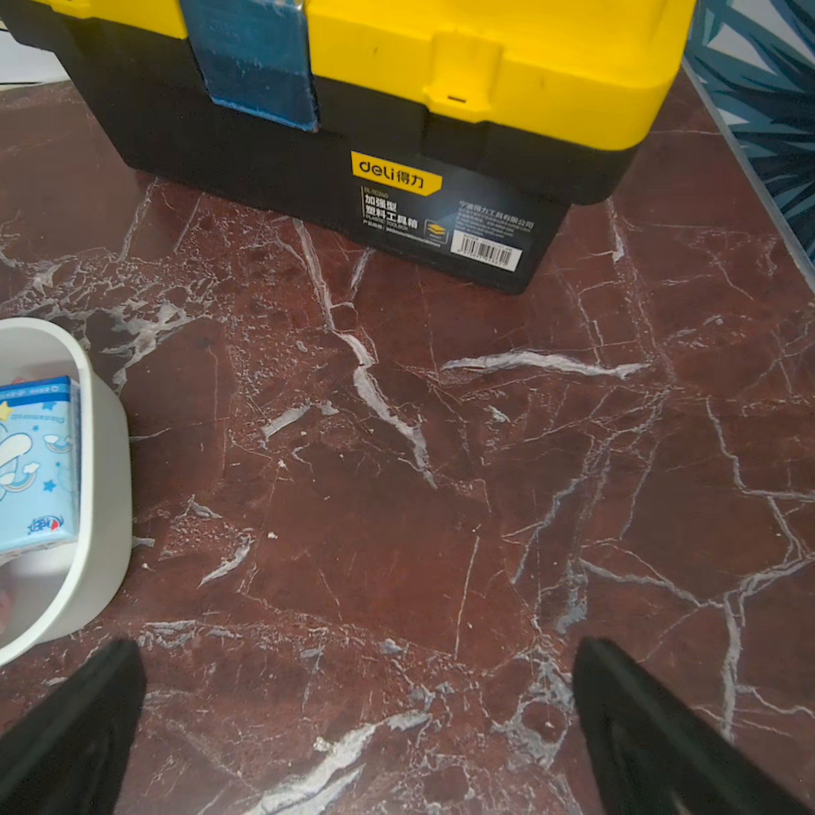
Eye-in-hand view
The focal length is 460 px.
Q: Suppose a robot must pull the light blue cartoon packet at (11, 428), not push it, so it ends up further off-centre in the image. Which side of the light blue cartoon packet at (11, 428) should the gripper hold, left or right?
A: left
Q: With pixel x increasing to the right, is the image centre's x minus the light blue cartoon packet at (11, 428)'s x-coordinate positive or negative?
A: positive
